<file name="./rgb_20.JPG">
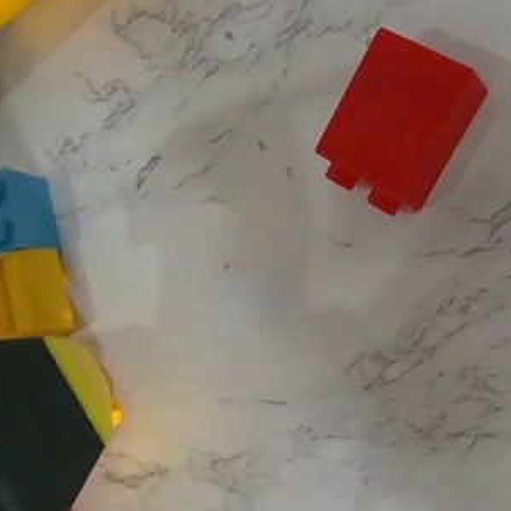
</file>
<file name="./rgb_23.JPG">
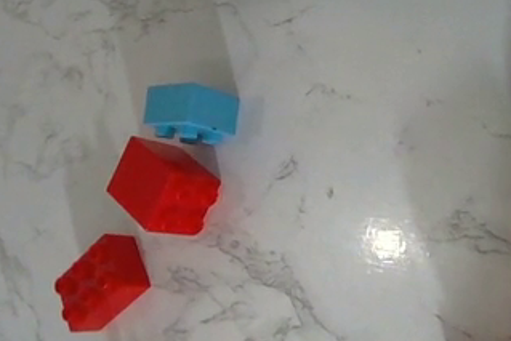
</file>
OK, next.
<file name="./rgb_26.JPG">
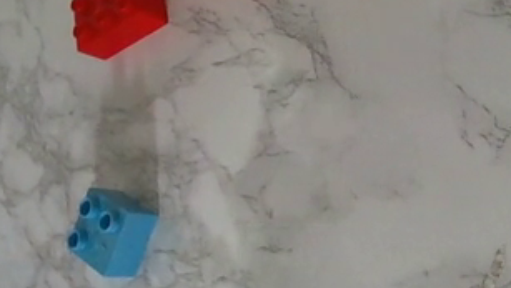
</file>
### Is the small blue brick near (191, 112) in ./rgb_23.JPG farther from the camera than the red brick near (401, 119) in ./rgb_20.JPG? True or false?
true

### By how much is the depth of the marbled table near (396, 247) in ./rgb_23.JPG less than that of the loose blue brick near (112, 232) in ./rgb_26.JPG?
4.9 centimetres

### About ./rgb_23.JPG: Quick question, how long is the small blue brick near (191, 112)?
4.4 centimetres

